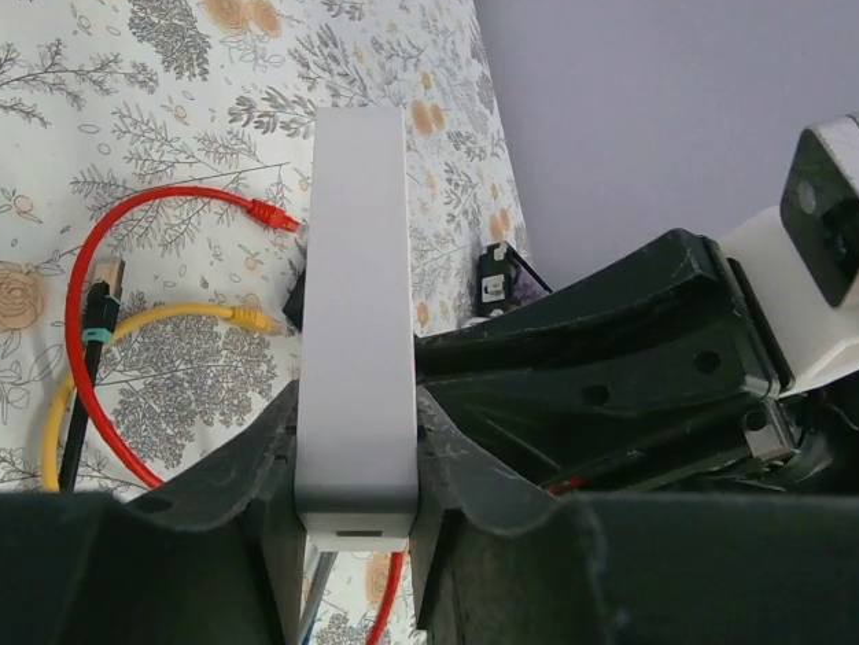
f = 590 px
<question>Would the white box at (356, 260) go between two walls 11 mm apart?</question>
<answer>no</answer>
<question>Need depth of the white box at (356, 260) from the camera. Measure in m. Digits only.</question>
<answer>0.127</answer>
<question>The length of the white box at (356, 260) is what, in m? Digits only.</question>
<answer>0.102</answer>
